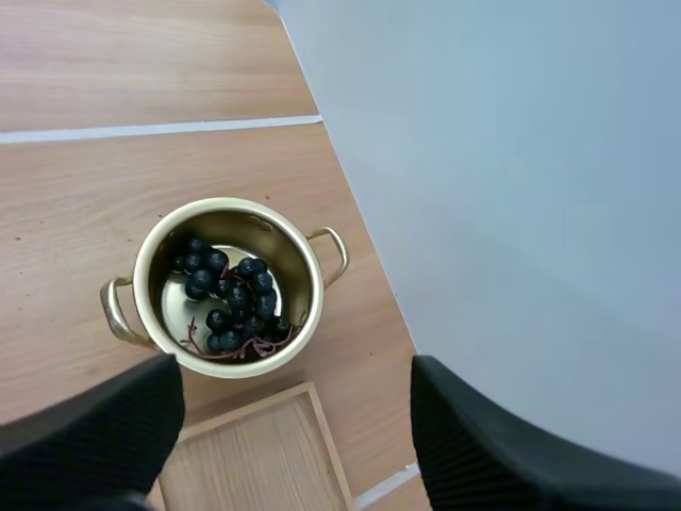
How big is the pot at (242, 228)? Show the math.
Real span ~ 16.5 cm
Edges: (142, 246), (317, 323)
Span in pixels = sqrt((317 - 142)**2 + (323 - 246)**2) = 191 px
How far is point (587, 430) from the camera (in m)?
0.33
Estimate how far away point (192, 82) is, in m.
0.50
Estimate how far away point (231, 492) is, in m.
0.36
